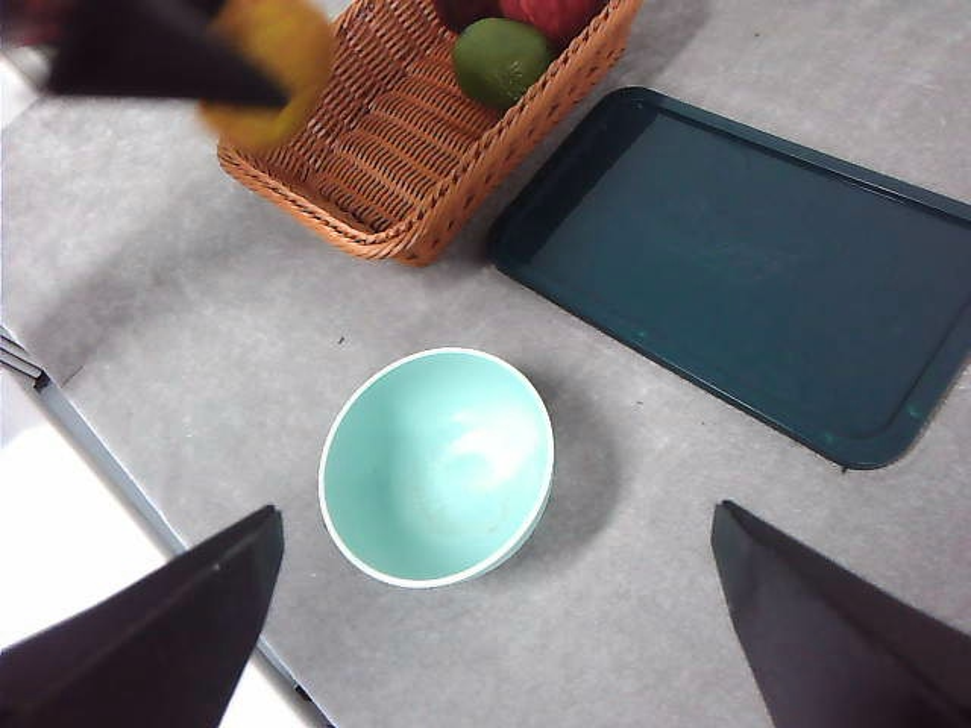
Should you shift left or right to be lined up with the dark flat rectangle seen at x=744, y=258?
right

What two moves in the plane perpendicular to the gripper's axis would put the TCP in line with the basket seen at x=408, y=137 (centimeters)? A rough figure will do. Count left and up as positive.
+7, +4

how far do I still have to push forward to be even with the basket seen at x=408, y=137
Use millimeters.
426

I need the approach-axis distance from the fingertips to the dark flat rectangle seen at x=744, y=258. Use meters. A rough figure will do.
0.28

